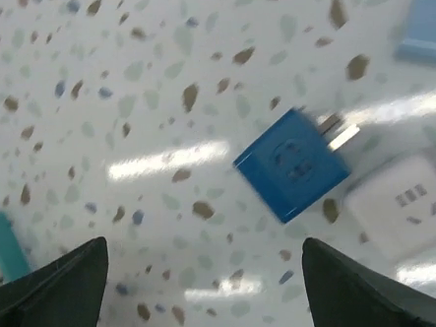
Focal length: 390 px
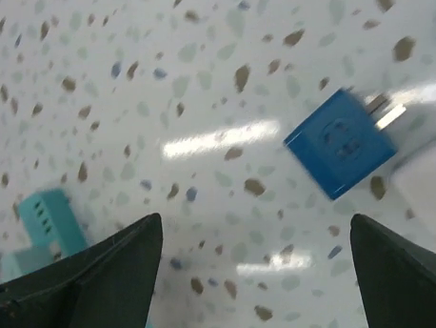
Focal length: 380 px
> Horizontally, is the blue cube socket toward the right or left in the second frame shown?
right
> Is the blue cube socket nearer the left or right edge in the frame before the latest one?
right
